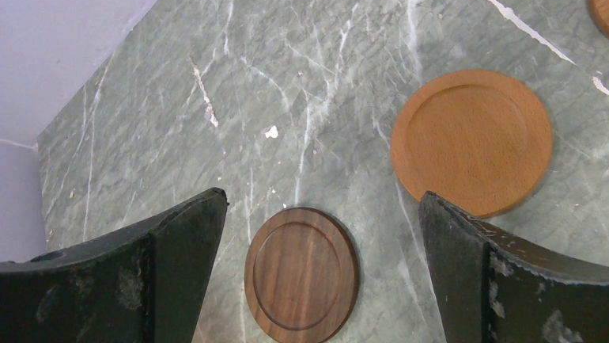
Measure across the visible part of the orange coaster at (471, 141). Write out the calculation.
Real span ≈ 8.9 cm
Opposite edges: (396, 120), (550, 161)
Apparent span = √((550 − 396)² + (161 − 120)²) = 159 px
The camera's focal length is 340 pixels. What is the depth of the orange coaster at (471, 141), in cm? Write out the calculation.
Depth = focal length × real span ÷ apparent span = 340 × 8.9 ÷ 159 = 19.0 cm
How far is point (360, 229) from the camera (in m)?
0.22
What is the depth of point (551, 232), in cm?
17.5
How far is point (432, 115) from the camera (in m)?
0.21
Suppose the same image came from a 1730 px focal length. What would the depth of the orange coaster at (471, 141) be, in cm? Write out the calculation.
Depth = focal length × real span ÷ apparent span = 1730 × 8.9 ÷ 159 = 96.8 cm
